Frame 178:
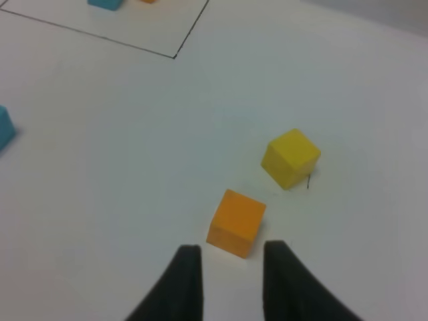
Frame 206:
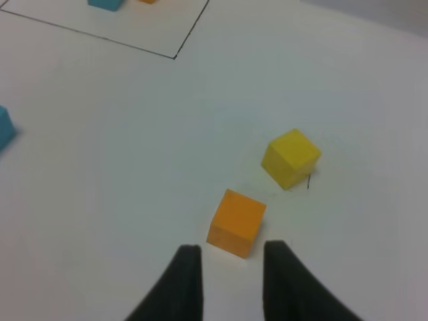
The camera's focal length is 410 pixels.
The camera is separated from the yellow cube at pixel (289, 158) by 410 millimetres.
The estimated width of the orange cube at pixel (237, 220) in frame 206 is 40 millimetres.
